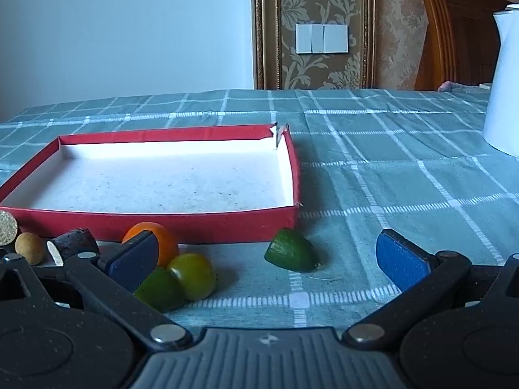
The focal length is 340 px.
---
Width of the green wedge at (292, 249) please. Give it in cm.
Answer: 3.8
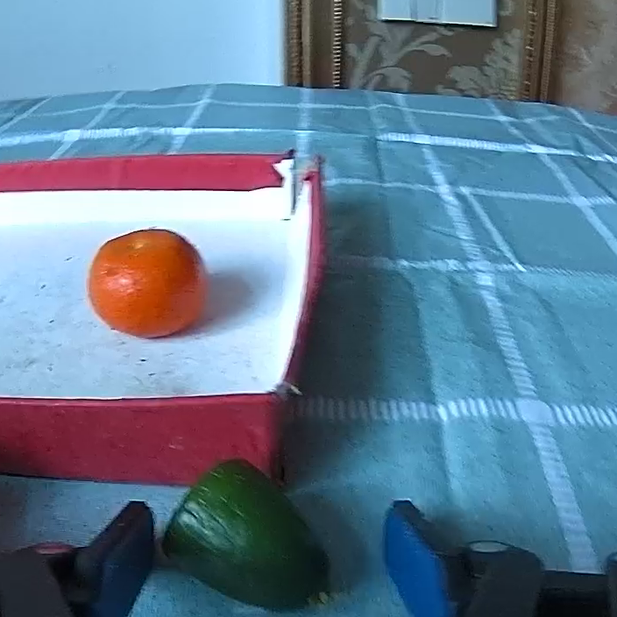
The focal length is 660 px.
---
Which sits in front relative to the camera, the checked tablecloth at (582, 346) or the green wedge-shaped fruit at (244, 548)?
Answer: green wedge-shaped fruit
